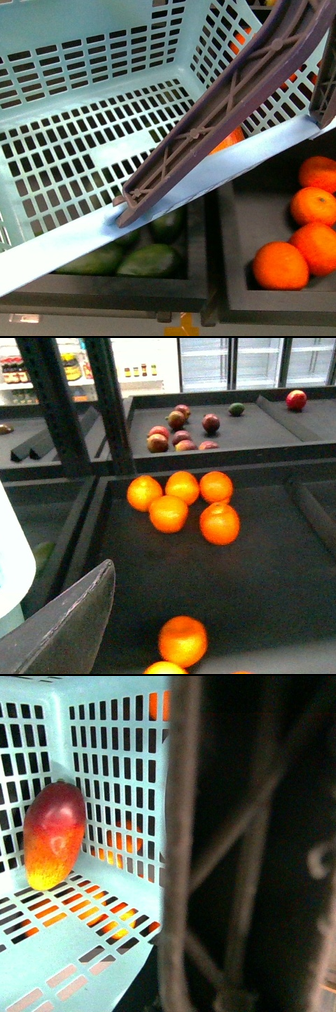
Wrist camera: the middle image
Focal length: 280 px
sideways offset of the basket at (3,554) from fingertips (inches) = left by 7.0
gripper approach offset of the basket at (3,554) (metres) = 0.104
